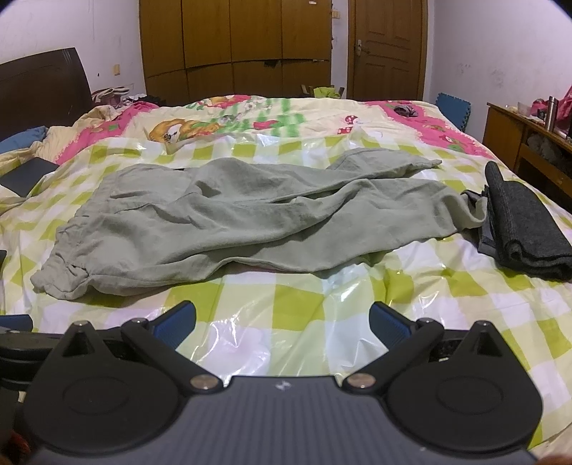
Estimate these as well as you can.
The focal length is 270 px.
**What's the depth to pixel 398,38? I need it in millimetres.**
1903

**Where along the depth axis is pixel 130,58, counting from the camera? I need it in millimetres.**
1535

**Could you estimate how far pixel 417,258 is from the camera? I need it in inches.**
11.4

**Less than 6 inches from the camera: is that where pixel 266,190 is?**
no

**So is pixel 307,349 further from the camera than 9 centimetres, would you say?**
yes

